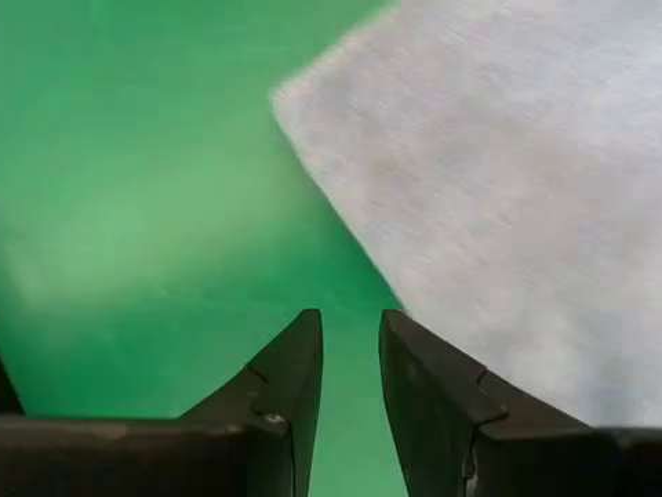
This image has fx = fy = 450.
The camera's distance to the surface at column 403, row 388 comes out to 0.084 m.
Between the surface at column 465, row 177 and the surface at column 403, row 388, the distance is 0.096 m.
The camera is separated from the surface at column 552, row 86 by 0.155 m.
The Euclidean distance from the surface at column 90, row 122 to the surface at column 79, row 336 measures 0.081 m.
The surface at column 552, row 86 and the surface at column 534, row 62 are 0.010 m apart.
